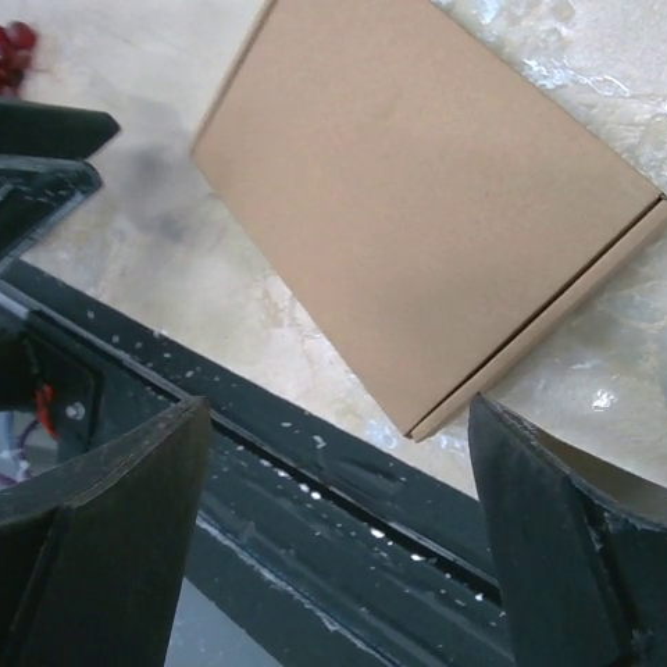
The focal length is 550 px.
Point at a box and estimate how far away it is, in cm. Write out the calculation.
Pixel: (437, 211)
Endpoints: (285, 280), (514, 71)
Apparent size = √((514 - 285)² + (280 - 71)²) = 310 px
True size ≈ 13.2 cm
Depth = focal length × true size / apparent size = 550 × 13.2 / 310 = 23.4 cm
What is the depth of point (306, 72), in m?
0.249
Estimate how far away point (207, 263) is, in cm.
34.5
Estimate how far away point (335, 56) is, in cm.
23.9
